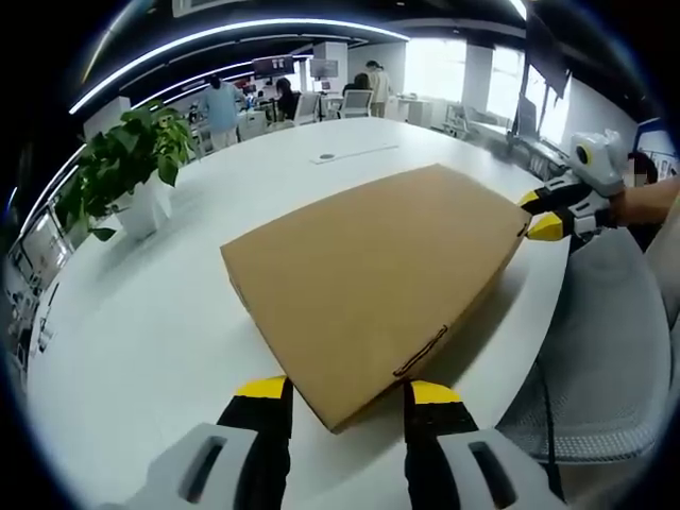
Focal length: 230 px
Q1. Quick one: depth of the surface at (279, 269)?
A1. Close to 13.9 cm.

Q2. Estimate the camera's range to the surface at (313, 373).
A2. 9.5 cm.

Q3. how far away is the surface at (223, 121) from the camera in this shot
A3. Depth: 177.9 cm.

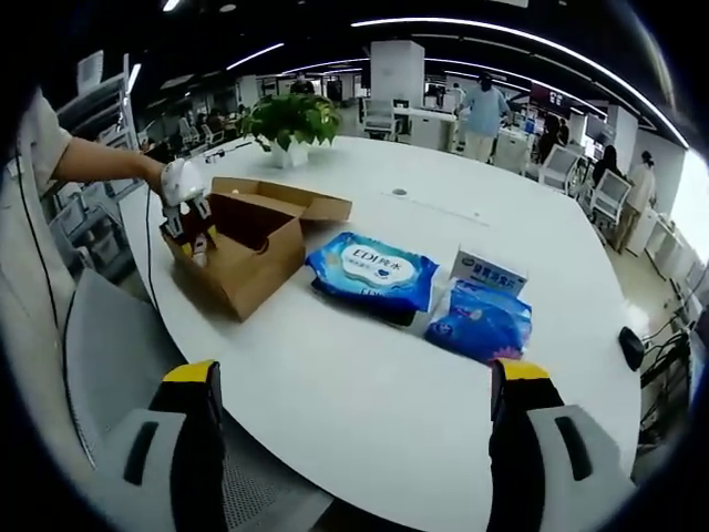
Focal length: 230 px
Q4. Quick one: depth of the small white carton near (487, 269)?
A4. Close to 30.1 cm.

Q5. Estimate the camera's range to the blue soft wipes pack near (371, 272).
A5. 31.9 cm.

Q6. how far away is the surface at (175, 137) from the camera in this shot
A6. Depth: 404.7 cm.

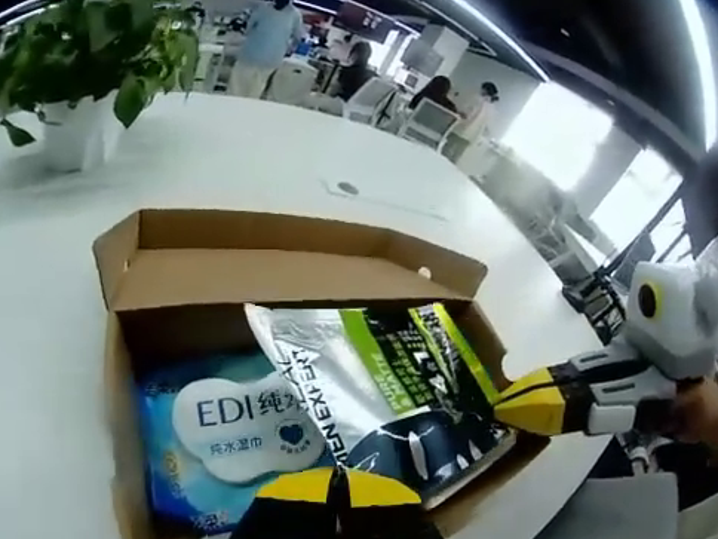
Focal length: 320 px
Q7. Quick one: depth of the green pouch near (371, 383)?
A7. Close to 14.8 cm.

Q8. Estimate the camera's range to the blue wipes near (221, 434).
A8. 15.7 cm.

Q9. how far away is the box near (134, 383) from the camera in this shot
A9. Depth: 14.3 cm.

